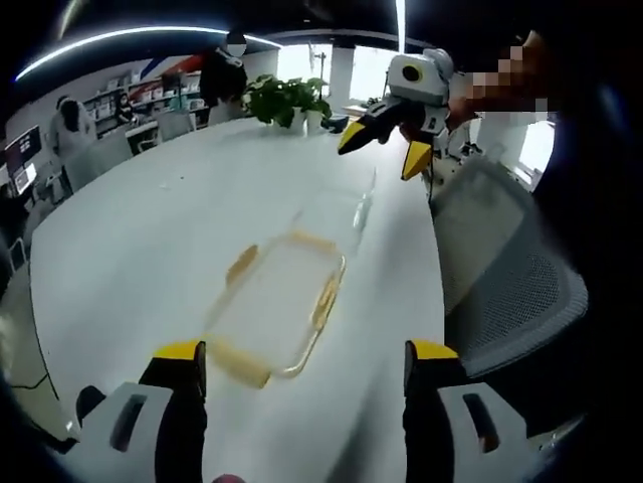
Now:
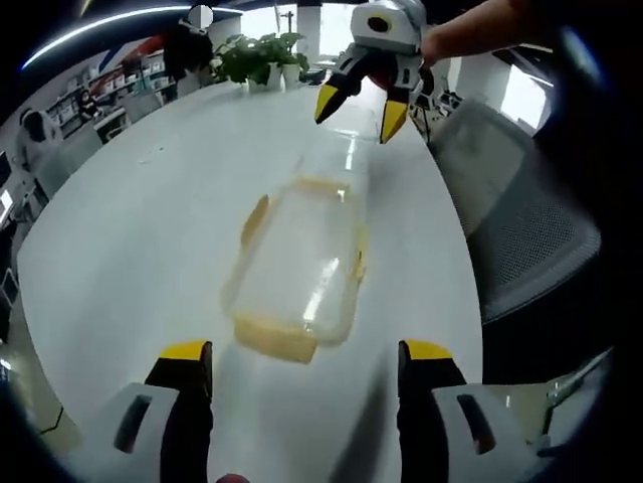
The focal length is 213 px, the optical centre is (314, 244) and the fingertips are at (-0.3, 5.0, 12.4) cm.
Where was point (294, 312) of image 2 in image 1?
[260, 345]
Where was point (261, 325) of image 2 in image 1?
[232, 350]
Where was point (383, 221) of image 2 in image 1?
[364, 279]
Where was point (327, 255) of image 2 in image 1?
[298, 303]
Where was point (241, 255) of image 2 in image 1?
[225, 290]
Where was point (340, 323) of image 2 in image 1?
[296, 360]
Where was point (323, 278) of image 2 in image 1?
[290, 322]
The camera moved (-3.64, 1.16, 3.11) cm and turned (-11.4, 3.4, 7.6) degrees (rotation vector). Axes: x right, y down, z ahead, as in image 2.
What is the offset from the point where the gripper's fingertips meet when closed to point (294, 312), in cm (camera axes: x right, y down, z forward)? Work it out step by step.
Match in image 1: (260, 345)
Lens distortion: too large to triangulate
Depth ≈ 16.5 cm
Right of the camera ≈ -1.6 cm
Down from the camera ≈ 5.5 cm
From the fingertips = (right, down, depth) − fingertips = (-1.6, 5.5, 16.5) − (-0.3, 5.0, 12.4) = (-1.3, 0.5, 4.1) cm
If I closed now, would that point be between the fingertips? no
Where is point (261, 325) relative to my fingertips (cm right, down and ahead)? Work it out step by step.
Match in image 1: (232, 350)
Lens distortion: too large to triangulate
Depth ≈ 15.7 cm
Right of the camera ≈ -4.2 cm
Down from the camera ≈ 6.4 cm
From the fingertips = (right, down, depth) − fingertips = (-4.2, 6.4, 15.7) − (-0.3, 5.0, 12.4) = (-3.9, 1.4, 3.3) cm
If I closed now, would that point be between the fingertips? no
